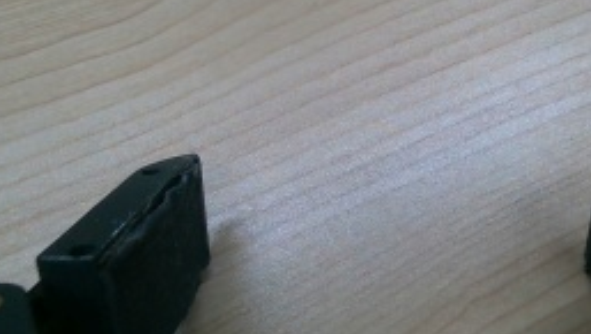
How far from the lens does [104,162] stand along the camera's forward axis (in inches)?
4.75

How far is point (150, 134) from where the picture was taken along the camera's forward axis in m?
0.123

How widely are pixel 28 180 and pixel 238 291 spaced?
5.6cm

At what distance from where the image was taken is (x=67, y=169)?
12.1 centimetres

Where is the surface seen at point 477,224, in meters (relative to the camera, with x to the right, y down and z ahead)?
(0.039, 0.012, 0.105)

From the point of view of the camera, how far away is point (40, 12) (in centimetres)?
14.5

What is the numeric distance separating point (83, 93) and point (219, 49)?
0.116 feet

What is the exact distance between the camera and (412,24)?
5.15 inches

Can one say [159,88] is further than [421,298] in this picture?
Yes

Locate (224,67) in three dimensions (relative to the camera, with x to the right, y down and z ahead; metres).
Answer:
(-0.018, -0.025, 0.130)

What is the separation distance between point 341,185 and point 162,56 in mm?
60

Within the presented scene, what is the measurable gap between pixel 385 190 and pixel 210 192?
0.039 meters

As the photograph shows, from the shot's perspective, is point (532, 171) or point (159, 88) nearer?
point (532, 171)

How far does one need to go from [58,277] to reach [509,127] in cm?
9.7

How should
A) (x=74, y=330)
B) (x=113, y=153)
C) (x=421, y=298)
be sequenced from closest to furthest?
(x=74, y=330) < (x=421, y=298) < (x=113, y=153)

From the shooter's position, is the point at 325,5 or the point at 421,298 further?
the point at 325,5

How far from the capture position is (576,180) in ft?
0.349

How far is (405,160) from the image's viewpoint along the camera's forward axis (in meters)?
0.113

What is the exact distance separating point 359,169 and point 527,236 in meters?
0.039

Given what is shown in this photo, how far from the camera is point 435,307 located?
98mm

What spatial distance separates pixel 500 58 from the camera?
4.84 inches

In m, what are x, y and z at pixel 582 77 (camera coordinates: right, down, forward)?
(0.072, -0.023, 0.118)

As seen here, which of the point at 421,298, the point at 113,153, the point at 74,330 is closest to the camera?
the point at 74,330
